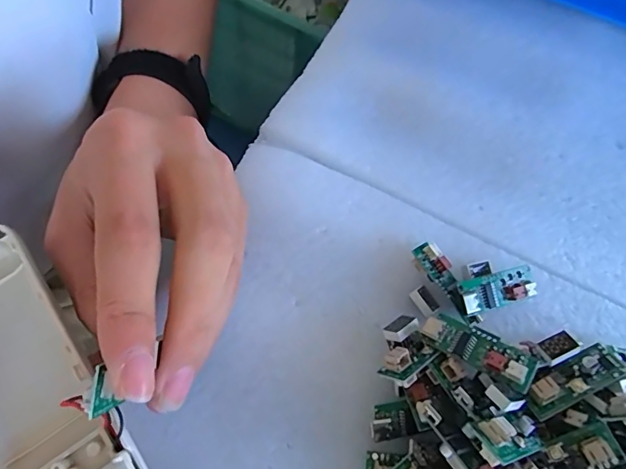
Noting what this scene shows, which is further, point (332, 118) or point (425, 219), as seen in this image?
point (332, 118)

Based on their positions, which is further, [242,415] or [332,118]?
[332,118]

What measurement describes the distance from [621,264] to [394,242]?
10.5 centimetres

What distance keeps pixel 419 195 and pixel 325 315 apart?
2.84 inches

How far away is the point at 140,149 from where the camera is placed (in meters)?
0.155

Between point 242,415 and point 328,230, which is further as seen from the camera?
point 328,230

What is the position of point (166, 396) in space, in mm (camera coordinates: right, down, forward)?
(-43, 48, 139)

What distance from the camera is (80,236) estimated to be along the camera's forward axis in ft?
0.558

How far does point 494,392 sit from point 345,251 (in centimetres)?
8.3

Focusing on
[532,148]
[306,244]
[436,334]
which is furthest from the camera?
[532,148]

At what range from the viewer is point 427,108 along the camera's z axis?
246mm

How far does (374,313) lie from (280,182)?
74mm

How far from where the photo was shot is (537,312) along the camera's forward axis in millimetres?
203

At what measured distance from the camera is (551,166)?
0.231m

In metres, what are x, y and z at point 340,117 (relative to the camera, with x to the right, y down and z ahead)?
(0.014, -0.060, 0.240)

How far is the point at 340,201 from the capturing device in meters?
0.215

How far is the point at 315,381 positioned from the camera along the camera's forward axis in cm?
18.6

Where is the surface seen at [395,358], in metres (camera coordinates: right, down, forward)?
(0.030, 0.045, 0.171)

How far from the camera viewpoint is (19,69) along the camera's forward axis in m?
0.206

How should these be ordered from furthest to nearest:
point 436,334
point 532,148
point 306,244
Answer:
point 532,148 > point 306,244 > point 436,334

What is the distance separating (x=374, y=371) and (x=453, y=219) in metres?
0.079

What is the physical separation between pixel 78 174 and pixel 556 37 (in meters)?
0.262

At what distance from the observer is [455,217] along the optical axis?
21.7 cm
